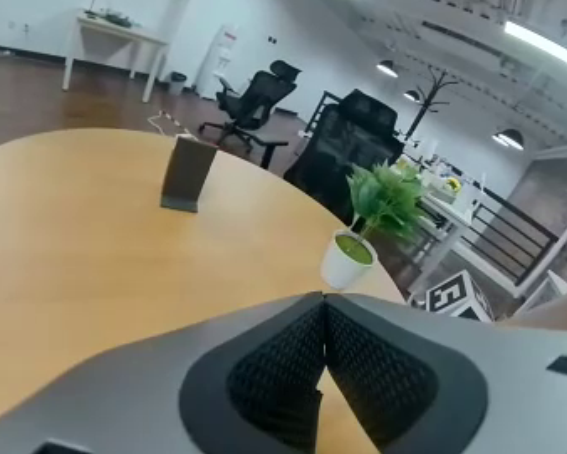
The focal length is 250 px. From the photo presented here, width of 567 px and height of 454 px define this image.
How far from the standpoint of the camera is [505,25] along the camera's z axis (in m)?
1.224

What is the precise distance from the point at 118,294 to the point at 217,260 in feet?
0.612

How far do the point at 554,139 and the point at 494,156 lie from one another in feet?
4.618

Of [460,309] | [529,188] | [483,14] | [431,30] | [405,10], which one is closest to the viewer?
[460,309]

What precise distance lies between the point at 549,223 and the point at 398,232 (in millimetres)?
4584

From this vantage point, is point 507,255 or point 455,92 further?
point 455,92

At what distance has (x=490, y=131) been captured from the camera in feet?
12.883

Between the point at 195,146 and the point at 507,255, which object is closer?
the point at 195,146

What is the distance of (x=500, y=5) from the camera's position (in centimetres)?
152.5

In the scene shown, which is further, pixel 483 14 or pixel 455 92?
pixel 455 92

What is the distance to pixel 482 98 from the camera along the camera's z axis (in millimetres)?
3774

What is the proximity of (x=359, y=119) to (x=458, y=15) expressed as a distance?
3141mm

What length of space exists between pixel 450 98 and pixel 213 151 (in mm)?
5715

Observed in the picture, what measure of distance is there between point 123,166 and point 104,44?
3.489 m

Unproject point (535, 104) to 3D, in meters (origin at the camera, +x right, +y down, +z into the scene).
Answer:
(4.618, -1.984, 2.873)

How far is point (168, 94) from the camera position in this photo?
10.322ft

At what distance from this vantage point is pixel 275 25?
12.352 feet

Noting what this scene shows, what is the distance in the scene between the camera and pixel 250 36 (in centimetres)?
367.5

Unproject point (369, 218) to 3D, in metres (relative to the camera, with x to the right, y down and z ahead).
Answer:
(0.171, -0.013, 0.491)

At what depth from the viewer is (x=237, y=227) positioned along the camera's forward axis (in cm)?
60.2

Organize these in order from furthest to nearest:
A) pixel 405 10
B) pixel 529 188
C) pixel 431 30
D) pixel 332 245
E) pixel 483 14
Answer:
pixel 529 188 → pixel 431 30 → pixel 405 10 → pixel 483 14 → pixel 332 245

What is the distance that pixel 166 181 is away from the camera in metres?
0.531

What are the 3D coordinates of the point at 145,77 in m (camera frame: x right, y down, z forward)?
(-2.149, -2.075, 3.159)
